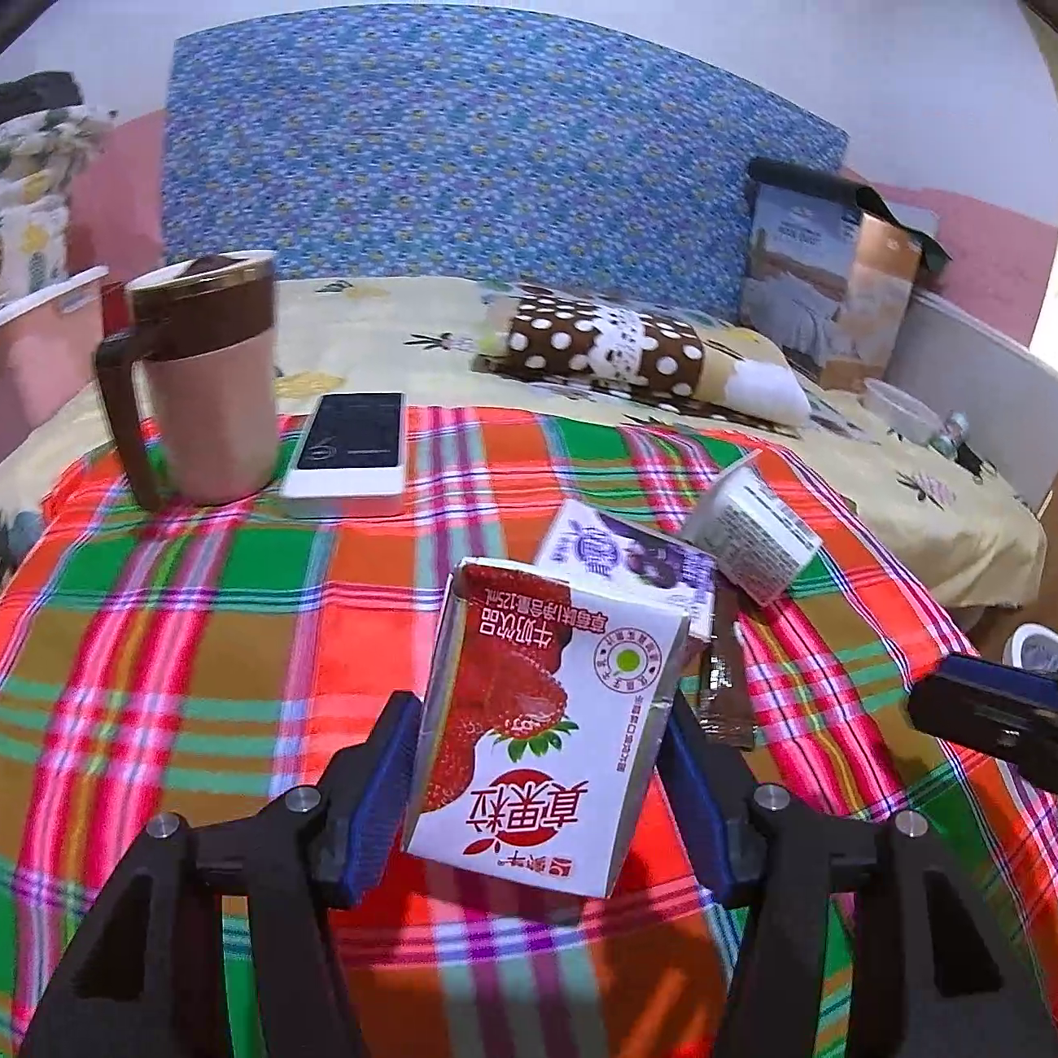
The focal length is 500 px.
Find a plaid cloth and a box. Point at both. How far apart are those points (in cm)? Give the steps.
Plaid cloth: at (185, 659), depth ≈ 16.3 cm
Box: at (551, 684), depth ≈ 10.3 cm
Difference in the image plane ≈ 14.6 cm
Depth difference = 16.3 − 10.3 = 6.0 cm
Total distance = √(difference in the image plane² + depth difference²) = √(14.6² + 6.0²) = 15.8 cm
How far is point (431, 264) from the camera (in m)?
1.085
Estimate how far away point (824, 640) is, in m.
0.234
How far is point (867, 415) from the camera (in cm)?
96.0
